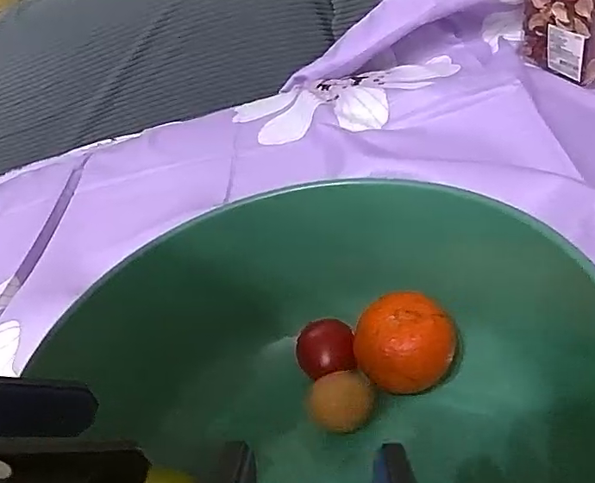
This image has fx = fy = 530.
Do you think the spot at pixel 185,99 or the spot at pixel 10,418 is closer to the camera?
spot at pixel 10,418
Depth order question: does the spot at pixel 335,385 come after the spot at pixel 425,129 going away from the camera?
no
Find the difference in distance from the camera, the spot at pixel 216,75 versus the spot at pixel 169,246. I need it in cm. Digits only.
36.4
How far away from the viewer does the spot at pixel 94,105 sit, in cm? Digits only.
59.8
